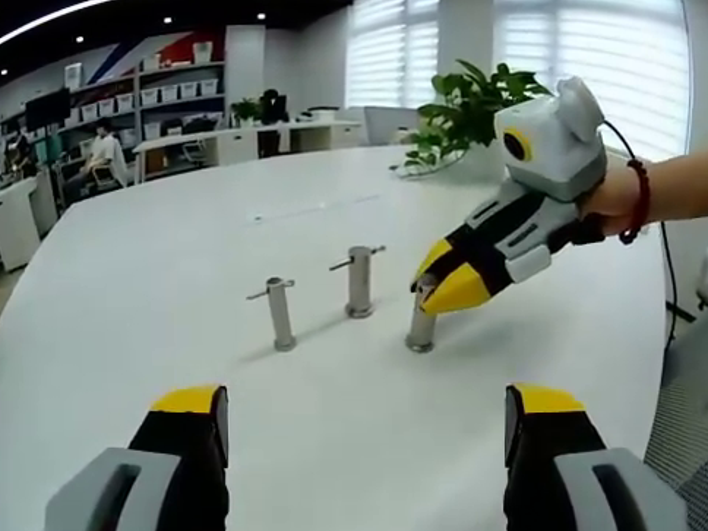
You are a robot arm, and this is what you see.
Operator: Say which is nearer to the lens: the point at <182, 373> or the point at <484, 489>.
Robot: point at <484, 489>
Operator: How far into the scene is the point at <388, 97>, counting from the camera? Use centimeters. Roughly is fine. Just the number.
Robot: 343
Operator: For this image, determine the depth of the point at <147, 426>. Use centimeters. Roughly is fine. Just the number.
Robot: 7
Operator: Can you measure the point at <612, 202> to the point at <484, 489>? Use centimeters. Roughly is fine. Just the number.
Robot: 22
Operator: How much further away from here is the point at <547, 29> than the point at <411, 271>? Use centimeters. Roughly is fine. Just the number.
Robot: 124
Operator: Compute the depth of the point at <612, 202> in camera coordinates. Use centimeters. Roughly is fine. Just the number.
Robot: 17
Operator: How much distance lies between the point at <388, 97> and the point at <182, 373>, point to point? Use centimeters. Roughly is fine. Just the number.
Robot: 392
